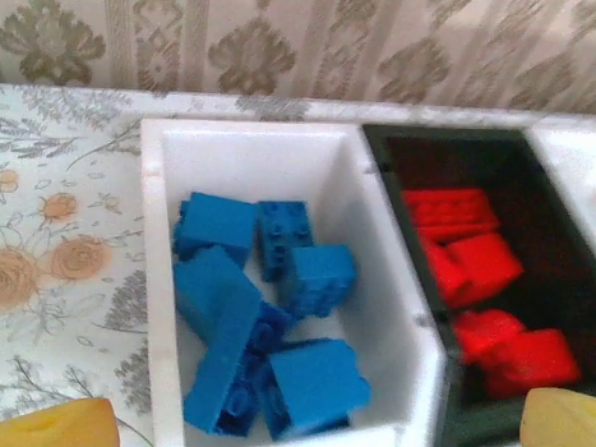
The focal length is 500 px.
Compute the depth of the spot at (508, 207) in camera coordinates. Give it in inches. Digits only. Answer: 12.9
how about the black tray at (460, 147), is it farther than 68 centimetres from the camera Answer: no
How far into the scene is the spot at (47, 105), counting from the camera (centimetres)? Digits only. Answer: 34.7
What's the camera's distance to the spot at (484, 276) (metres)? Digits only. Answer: 0.302
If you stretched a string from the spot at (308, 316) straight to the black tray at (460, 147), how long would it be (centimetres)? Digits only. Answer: 14.2
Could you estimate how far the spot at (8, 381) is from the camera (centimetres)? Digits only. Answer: 24.2
